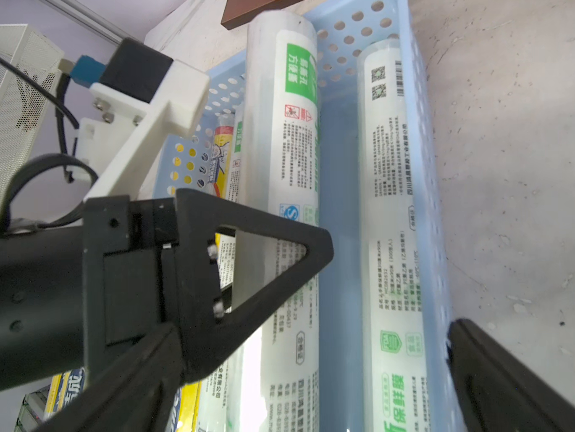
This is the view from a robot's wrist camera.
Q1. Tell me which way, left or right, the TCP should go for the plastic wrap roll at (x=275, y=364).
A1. left

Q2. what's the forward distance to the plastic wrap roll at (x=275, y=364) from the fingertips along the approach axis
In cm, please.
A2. 2.4

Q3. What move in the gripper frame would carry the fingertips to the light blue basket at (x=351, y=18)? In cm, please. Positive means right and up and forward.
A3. +2.7, +9.1, +17.0

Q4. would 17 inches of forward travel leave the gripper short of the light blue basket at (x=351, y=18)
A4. no

